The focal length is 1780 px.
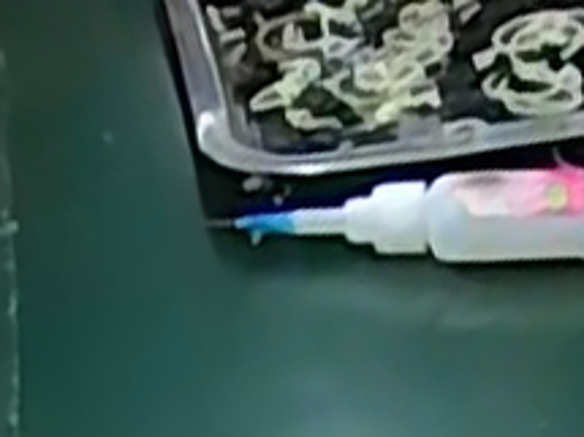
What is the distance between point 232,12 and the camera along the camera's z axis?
0.722 metres

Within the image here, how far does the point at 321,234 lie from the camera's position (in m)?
0.572

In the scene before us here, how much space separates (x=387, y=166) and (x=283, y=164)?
37mm

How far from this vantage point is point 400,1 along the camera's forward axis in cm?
71.8

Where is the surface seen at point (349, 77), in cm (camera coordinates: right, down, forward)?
(2.2, -5.3, 67.2)

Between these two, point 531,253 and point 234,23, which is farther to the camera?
point 234,23

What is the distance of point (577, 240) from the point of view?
1.805ft

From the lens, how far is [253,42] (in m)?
0.694

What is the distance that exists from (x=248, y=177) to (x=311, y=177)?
38 millimetres

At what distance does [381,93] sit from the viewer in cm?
65.9

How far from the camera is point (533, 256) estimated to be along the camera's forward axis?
555mm

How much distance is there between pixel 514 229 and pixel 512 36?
14.5 cm

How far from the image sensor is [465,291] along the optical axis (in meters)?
0.574

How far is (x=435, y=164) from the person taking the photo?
1.876ft

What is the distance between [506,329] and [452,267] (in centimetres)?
3.7

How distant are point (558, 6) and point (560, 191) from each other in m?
0.163

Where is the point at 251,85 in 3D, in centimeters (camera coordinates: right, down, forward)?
(-1.5, -5.0, 66.9)

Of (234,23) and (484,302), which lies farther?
(234,23)

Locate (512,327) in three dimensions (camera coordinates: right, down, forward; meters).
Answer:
(0.072, 0.036, 0.582)

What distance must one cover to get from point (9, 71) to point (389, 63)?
170mm
